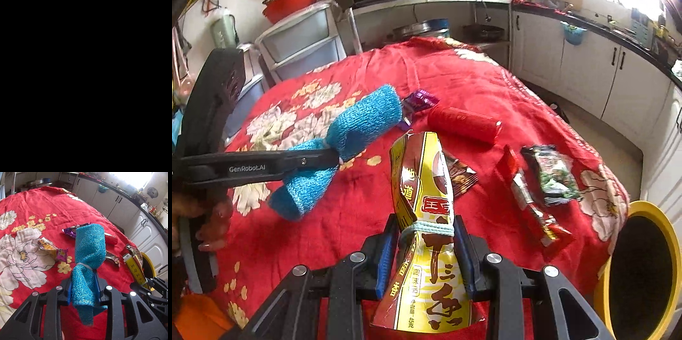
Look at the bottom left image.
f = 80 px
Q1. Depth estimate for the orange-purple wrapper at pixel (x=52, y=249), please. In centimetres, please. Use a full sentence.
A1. The estimated depth of the orange-purple wrapper at pixel (x=52, y=249) from the camera is 15.6 cm.

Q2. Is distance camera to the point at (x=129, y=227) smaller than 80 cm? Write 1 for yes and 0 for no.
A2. 0

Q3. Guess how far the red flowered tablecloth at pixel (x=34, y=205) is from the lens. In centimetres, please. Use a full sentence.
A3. The red flowered tablecloth at pixel (x=34, y=205) is at a depth of 22.7 cm.

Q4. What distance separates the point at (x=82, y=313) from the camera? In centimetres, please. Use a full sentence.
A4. The range from the camera to the point at (x=82, y=313) is 8.2 cm.

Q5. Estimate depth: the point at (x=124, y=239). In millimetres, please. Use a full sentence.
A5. The camera is separated from the point at (x=124, y=239) by 307 mm.

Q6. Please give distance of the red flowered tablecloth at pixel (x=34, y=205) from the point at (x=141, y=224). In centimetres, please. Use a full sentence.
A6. The distance from the red flowered tablecloth at pixel (x=34, y=205) to the point at (x=141, y=224) is 124.2 cm.

